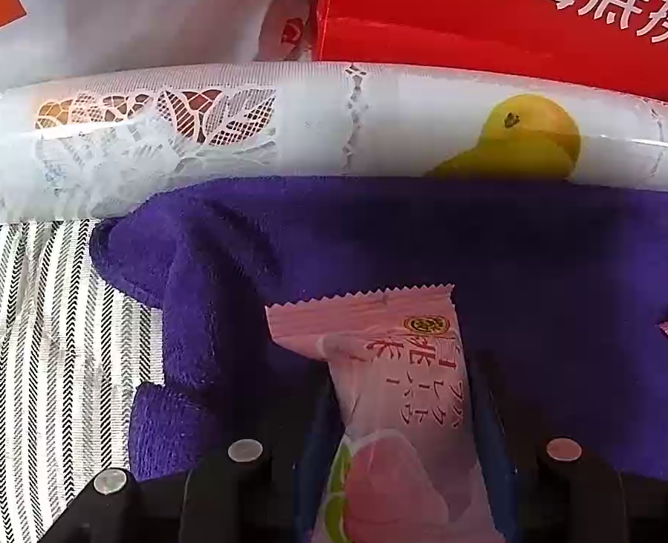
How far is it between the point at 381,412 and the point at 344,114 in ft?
0.271

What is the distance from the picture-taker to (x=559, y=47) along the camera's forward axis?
0.521 feet

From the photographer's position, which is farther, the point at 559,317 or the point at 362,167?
the point at 559,317

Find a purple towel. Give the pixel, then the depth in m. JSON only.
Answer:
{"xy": [485, 252], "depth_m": 0.163}

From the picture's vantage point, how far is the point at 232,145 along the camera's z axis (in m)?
0.126

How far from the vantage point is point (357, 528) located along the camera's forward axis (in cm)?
8.2

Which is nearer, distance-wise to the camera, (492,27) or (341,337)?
(341,337)

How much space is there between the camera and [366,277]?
6.15 inches

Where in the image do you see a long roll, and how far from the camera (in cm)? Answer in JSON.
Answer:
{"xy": [336, 126], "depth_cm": 12.8}

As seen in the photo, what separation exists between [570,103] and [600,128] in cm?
1.5

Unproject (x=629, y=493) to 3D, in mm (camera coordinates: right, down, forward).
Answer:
(50, 41, 61)

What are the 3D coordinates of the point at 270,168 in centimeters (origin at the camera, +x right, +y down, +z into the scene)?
(-1.9, -3.0, 13.3)

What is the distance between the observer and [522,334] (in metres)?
0.164

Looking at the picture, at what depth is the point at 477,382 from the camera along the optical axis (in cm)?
9.8

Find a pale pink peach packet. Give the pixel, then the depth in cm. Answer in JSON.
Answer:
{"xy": [396, 423], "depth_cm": 9.4}

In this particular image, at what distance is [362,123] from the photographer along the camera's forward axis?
12.9 cm

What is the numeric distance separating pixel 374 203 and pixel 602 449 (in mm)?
133

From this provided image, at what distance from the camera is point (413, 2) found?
14.6cm

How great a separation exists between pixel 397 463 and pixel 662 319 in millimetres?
161

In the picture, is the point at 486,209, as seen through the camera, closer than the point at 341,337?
No
